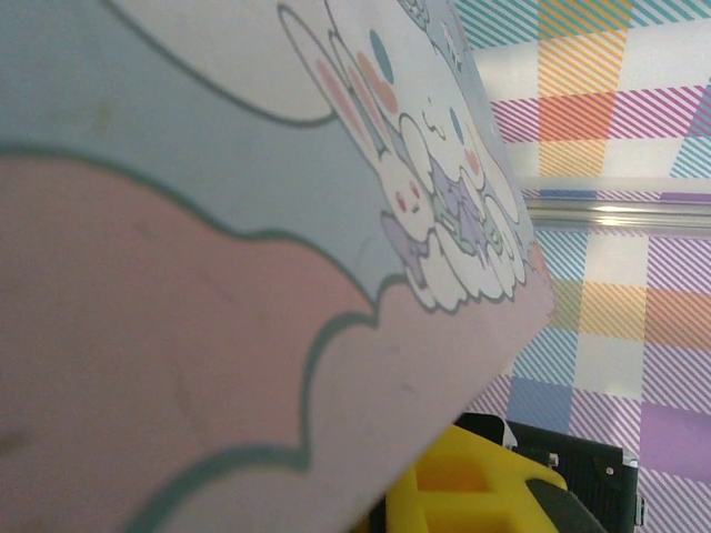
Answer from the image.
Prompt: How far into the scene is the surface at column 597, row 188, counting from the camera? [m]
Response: Roughly 0.703m from the viewpoint.

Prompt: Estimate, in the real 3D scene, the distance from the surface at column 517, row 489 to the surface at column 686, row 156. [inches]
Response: roughly 27.9in

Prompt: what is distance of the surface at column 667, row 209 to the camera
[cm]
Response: Around 68.5cm.

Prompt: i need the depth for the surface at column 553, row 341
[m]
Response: Its depth is about 0.697m.

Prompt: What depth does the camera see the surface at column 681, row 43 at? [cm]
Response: I'd say 45.1cm.

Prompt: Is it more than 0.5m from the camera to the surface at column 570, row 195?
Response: Yes.

